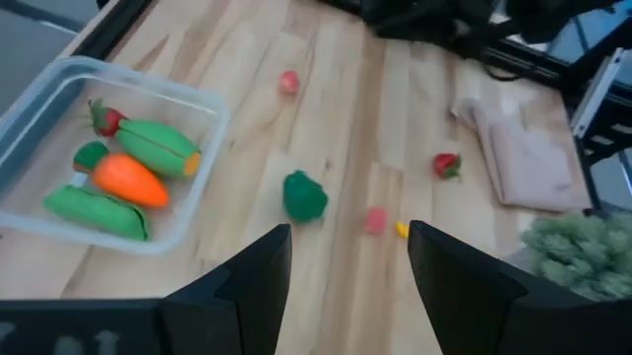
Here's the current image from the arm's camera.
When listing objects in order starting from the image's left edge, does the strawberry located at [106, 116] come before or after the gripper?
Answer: Before
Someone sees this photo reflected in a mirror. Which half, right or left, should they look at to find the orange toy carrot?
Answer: Right
